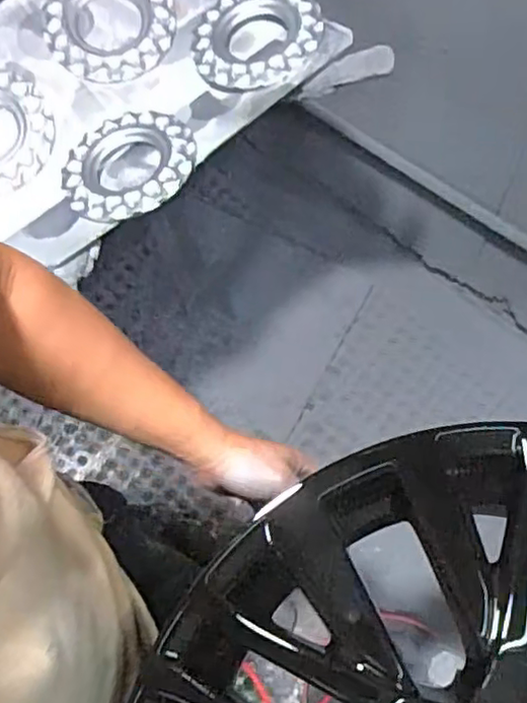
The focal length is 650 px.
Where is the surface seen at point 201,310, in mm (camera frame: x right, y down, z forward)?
(-139, -90, 1505)

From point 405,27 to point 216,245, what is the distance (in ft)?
2.196

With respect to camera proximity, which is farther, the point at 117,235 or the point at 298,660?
the point at 117,235

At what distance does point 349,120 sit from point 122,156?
59.9 cm

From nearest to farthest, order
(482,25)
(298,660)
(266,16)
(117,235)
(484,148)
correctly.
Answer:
(298,660) < (266,16) < (482,25) < (484,148) < (117,235)

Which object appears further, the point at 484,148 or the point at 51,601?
the point at 484,148

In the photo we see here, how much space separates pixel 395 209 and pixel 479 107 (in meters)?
0.390

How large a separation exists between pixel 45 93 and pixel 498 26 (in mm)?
651

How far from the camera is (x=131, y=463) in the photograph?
2.100 feet

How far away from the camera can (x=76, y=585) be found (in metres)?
0.413

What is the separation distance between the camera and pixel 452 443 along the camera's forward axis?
0.410 metres

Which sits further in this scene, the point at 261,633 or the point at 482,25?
the point at 482,25

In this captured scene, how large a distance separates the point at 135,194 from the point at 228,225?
2.785 ft

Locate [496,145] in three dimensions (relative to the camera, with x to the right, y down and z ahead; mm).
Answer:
(401, -350, 1104)

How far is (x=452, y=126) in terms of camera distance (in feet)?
3.743

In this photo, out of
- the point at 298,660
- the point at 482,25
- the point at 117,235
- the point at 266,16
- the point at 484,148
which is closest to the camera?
the point at 298,660

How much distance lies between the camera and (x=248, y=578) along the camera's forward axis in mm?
401

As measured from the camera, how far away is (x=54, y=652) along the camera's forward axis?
35.5cm

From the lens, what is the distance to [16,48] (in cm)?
87.0

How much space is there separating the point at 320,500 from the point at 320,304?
1.131 meters

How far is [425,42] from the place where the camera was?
1.073 metres

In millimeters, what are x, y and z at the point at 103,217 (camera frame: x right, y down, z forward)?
(-180, -151, 762)

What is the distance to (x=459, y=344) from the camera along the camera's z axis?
57.78 inches
